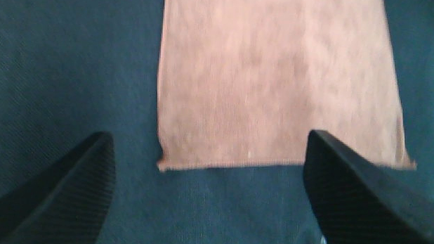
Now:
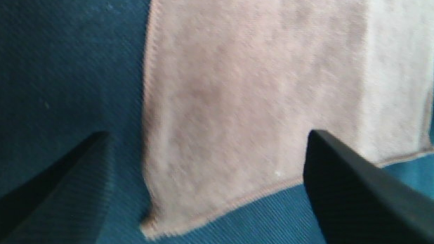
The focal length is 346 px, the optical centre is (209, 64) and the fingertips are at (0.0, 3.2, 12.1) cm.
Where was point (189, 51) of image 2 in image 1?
[182, 76]
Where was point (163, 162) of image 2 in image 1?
[169, 131]
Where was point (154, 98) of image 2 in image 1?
[163, 98]
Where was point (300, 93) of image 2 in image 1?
[261, 106]
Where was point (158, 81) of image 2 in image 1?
[165, 90]
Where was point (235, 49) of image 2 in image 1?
[210, 78]
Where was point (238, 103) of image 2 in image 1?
[215, 107]
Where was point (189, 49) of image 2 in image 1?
[182, 75]
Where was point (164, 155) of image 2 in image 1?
[169, 128]
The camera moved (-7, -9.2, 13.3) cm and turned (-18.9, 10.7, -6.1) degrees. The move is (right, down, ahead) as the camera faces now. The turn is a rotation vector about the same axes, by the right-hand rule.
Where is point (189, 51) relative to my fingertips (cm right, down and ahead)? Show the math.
Same point in image 1: (182, 76)
Lens distortion: small
With the camera's turn undone = (182, 76) rotated by (18.9, -10.7, 6.1) degrees = (117, -50)
Disparity in y = -50 - 51 = -101 px
Pixels from centre = -50 - 64 = -114 px
Depth = (focal length * move down - pixels from centre * move ahead) / disparity = (346 * (-9.2) - (-114) * 13.3) / (-101) = (-3183.2 - (-1516.2)) / (-101) = -1667 / (-101) = 16.5 cm
Right of the camera = (x - centre x) * depth / focal length = (189 - 209) * 16.5 / 346 = -1.0 cm
Down from the camera = (y - centre y) * depth / focal length = (51 - 64) * 16.5 / 346 = -0.6 cm
Offset = (right, down, depth) - fingertips = (-1.0, -0.6, 16.5) - (0.0, 3.2, 12.1) = (-1.0, -3.8, 4.4) cm
Would the fingertips close on that exact spot? no
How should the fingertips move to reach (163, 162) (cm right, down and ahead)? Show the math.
Same point in image 1: (169, 131)
Lens distortion: small
With the camera's turn undone = (169, 131) rotated by (18.9, -10.7, 6.1) degrees = (100, 8)
Disparity in y = 8 - 162 = -154 px
Pixels from centre = 8 - 64 = -56 px
Depth = (focal length * move down - pixels from centre * move ahead) / disparity = (346 * (-9.2) - (-56) * 13.3) / (-154) = (-3183.2 - (-744.8)) / (-154) = -2438.4 / (-154) = 15.8 cm
Right of the camera = (x - centre x) * depth / focal length = (163 - 209) * 15.8 / 346 = -2.1 cm
Down from the camera = (y - centre y) * depth / focal length = (162 - 64) * 15.8 / 346 = 4.5 cm
Offset = (right, down, depth) - fingertips = (-2.1, 4.5, 15.8) - (0.0, 3.2, 12.1) = (-2.1, 1.3, 3.7) cm
Would the fingertips close on that exact spot? no
